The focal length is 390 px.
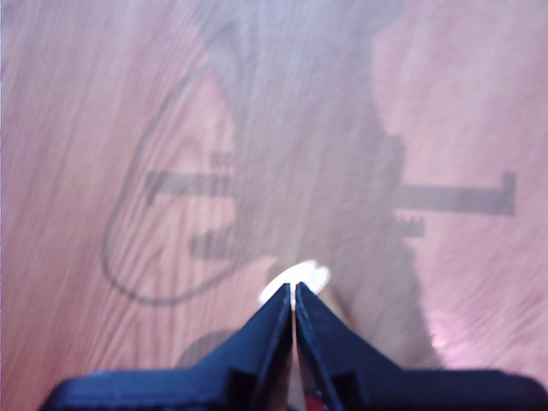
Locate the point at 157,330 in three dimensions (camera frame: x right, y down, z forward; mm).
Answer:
(-68, 73, 229)

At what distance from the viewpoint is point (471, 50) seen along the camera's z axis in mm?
185

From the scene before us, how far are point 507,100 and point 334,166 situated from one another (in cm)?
8.4

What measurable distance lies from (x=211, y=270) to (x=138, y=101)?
0.107m

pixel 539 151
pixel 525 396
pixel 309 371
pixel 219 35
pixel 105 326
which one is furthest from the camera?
pixel 105 326

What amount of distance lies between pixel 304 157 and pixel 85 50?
0.150 m

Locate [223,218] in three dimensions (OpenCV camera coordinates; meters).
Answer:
(-0.028, 0.007, 0.217)

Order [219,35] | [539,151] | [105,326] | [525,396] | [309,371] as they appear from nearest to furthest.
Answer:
[525,396] → [309,371] → [539,151] → [219,35] → [105,326]

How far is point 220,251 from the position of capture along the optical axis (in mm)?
218

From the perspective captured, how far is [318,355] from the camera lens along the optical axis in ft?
0.279

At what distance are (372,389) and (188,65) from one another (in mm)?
206

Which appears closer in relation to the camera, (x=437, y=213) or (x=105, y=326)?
(x=437, y=213)

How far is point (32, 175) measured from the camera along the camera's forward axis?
0.814ft

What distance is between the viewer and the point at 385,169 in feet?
0.640

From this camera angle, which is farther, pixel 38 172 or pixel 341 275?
pixel 38 172

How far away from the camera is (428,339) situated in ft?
0.631

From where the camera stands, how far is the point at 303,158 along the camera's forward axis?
205 mm

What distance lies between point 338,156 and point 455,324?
10.0cm

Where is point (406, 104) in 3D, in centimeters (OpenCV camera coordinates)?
(6.5, -5.0, 19.2)

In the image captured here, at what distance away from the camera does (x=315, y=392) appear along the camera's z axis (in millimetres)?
92

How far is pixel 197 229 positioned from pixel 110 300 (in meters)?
0.072

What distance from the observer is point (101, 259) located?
0.778 ft

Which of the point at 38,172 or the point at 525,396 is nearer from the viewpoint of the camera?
the point at 525,396
